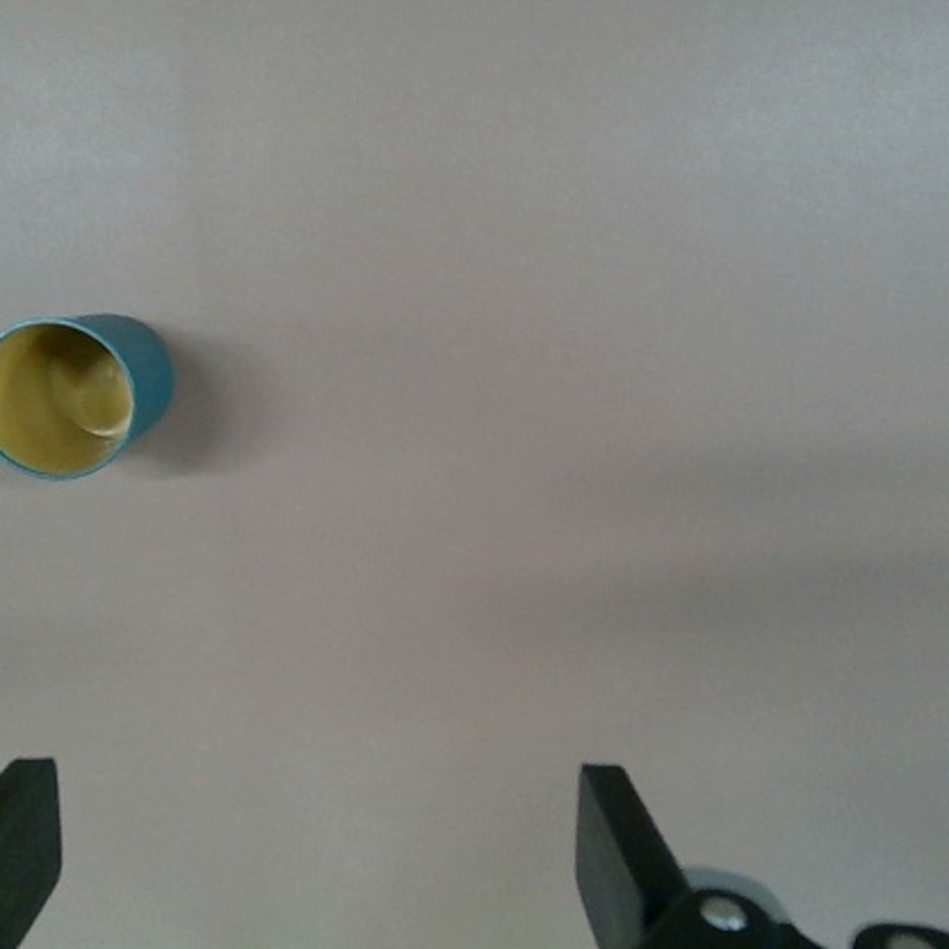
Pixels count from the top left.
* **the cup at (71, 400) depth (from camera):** 53.0 cm
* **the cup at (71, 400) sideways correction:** left by 17.5 cm
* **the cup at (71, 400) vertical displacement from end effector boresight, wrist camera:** up by 5.4 cm
